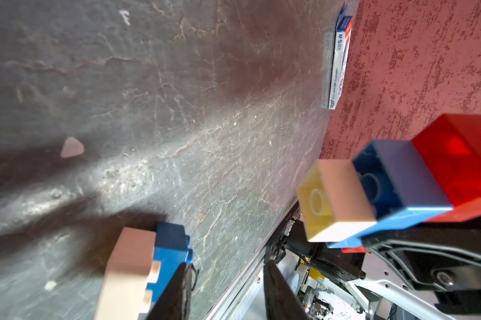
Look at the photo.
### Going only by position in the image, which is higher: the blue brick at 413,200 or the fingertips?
The blue brick at 413,200.

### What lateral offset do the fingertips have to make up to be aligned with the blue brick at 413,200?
Right 7.2 centimetres.

